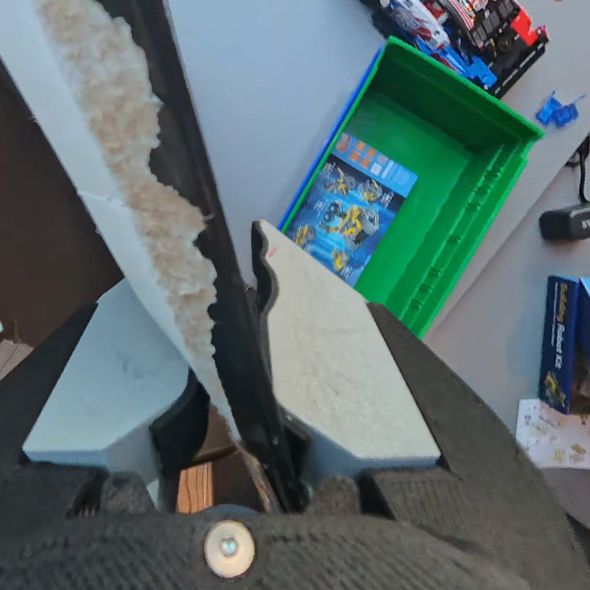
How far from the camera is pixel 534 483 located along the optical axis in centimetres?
6.9

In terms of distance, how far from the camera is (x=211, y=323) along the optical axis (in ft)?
0.209

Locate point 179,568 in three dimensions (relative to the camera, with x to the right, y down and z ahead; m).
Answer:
(-0.014, 0.032, 0.049)

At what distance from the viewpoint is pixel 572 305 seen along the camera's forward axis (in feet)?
2.424

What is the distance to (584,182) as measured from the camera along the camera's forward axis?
0.756 metres

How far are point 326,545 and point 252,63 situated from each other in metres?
0.599

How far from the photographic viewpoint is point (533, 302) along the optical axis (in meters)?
0.785

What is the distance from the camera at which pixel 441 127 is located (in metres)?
0.578

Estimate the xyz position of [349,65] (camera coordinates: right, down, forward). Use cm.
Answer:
(6.9, -32.3, 56.4)

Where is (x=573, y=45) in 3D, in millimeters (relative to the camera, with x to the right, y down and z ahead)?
(388, -363, 630)

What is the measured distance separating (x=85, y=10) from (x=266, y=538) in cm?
6.7

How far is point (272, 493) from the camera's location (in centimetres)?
8.6

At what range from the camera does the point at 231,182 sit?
1.827ft

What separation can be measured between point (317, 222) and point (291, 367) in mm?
501

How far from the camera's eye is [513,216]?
2.173 feet
